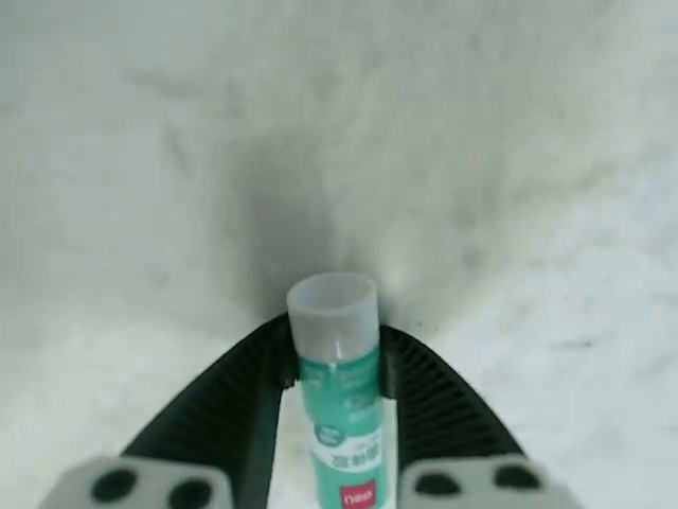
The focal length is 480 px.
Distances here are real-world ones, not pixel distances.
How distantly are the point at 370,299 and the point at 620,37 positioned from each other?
0.270ft

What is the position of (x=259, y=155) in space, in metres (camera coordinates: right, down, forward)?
(-0.022, -0.024, 0.116)

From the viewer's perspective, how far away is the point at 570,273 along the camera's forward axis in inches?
5.19

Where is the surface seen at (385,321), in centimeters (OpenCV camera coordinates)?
(1.0, 1.9, 13.7)

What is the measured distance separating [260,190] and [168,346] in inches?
2.14

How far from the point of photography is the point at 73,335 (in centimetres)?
13.4

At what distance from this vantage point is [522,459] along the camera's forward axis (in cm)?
7.8

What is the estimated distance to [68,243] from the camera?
0.123 m

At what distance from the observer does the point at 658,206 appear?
0.409 feet

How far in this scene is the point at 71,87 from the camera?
108mm

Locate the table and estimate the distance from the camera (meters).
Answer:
(507, 159), 0.119 meters

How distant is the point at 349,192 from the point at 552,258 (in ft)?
0.191

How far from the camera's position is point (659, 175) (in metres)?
0.121

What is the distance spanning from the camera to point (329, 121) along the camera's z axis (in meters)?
0.114

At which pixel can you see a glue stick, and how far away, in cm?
[336, 383], 11.4 cm

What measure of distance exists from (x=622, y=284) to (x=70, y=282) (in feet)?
0.493

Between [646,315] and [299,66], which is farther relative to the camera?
[646,315]
